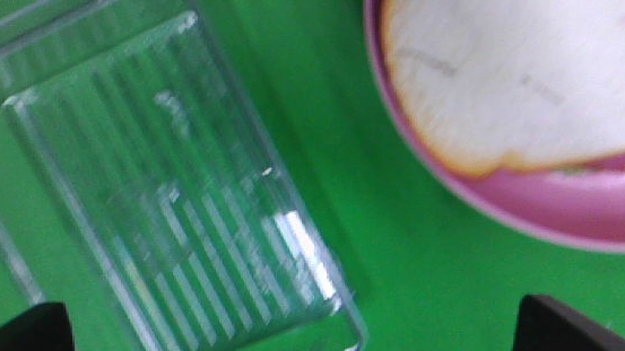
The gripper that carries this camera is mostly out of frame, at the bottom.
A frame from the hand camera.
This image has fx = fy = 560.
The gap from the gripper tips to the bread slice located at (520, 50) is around 175 mm.
